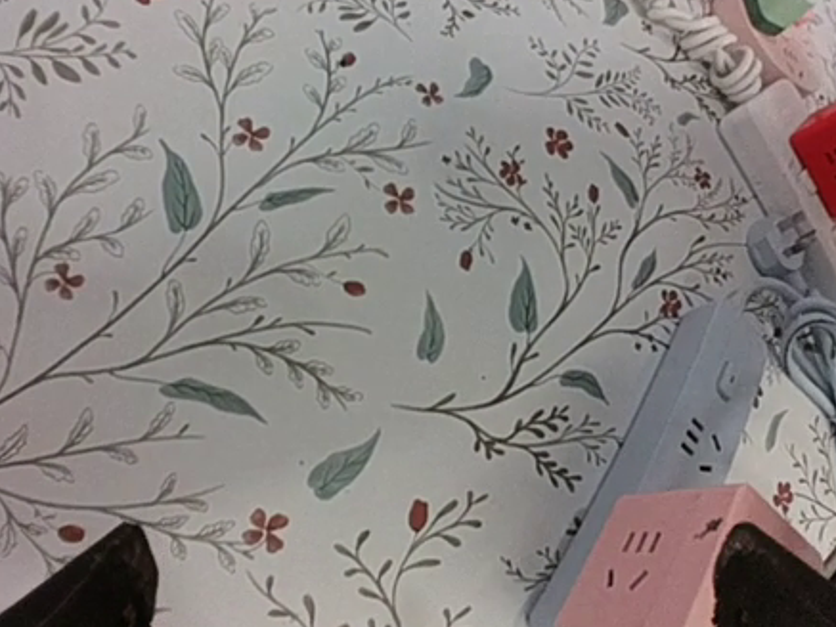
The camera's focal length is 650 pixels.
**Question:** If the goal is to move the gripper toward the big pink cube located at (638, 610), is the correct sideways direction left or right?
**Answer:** Right

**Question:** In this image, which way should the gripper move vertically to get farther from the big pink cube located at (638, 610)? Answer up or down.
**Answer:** Up

